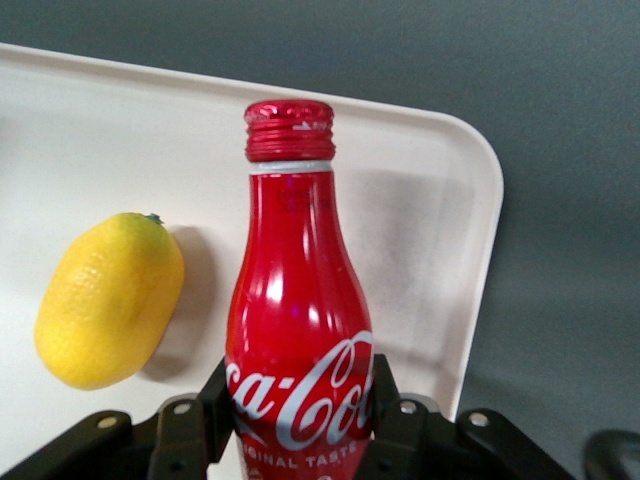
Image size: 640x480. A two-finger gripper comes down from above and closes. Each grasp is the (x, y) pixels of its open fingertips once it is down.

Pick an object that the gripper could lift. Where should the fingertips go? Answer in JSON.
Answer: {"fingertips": [[111, 204], [136, 390]]}

